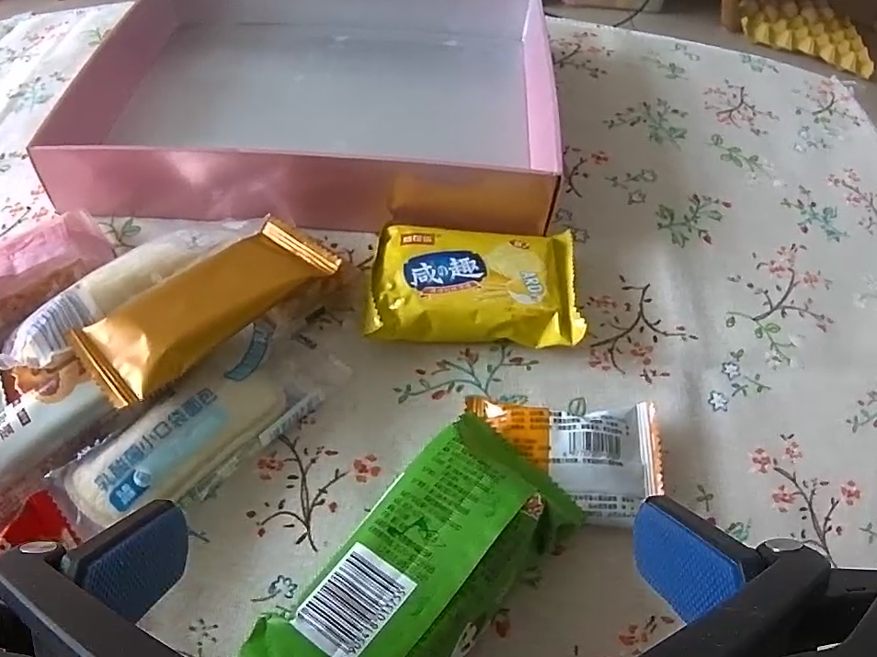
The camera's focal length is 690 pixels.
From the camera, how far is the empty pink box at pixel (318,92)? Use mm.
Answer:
383 millimetres
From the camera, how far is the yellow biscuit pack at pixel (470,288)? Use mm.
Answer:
272 millimetres
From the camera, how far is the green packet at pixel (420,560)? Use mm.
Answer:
186 millimetres
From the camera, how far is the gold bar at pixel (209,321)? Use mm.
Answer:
237 millimetres
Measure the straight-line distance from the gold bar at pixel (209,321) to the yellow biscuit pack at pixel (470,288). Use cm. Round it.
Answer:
10 centimetres
